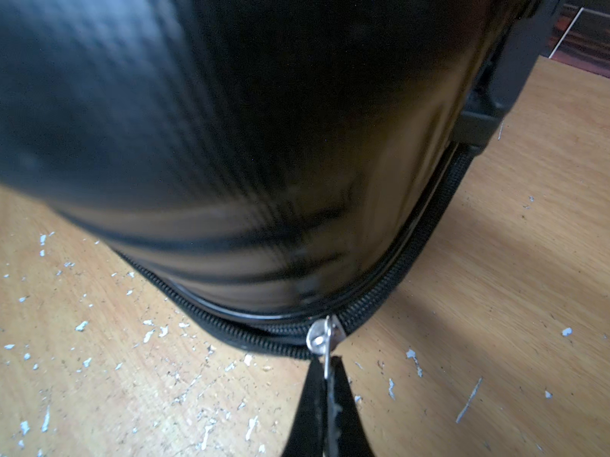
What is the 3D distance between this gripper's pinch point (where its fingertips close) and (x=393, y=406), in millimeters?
105

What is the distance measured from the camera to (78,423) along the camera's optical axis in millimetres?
179

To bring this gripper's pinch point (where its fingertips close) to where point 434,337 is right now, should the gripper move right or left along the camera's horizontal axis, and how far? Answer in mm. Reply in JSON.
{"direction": "right", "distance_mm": 88}

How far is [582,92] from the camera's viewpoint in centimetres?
28.5

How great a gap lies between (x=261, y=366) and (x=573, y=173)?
1.067 ft

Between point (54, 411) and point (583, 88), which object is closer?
point (54, 411)

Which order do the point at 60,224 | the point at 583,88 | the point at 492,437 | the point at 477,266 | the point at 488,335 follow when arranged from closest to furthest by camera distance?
the point at 492,437, the point at 488,335, the point at 477,266, the point at 60,224, the point at 583,88

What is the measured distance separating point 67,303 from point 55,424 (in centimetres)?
8.1

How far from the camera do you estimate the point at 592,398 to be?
156 millimetres

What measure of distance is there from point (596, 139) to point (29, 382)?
0.54 m

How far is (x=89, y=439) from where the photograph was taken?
0.17m

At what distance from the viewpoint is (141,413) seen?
17.8 cm

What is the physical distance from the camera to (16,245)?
0.25 m

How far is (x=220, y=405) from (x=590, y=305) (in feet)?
0.90

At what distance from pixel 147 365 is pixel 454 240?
0.26 metres

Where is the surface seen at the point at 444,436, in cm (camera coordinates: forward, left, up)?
(15.5, -8.6, -12.0)

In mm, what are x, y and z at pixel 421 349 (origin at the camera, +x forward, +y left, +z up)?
(178, -83, -80)

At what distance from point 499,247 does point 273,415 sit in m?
0.21

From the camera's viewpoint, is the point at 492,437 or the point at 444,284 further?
the point at 444,284

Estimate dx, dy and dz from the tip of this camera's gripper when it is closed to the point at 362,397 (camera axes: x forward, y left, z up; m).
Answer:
(0.073, -0.034, -0.054)

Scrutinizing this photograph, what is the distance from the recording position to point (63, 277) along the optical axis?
0.23 meters

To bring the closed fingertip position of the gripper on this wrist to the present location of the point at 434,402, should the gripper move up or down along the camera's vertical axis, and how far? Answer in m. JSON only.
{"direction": "down", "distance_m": 0.055}

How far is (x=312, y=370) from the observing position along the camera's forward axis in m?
0.09

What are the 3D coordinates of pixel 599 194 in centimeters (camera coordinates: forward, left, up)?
(22.2, -26.9, 2.9)

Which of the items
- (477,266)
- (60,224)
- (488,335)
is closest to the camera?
(488,335)

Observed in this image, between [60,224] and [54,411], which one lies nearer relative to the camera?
[54,411]

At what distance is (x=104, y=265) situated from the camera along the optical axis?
232mm
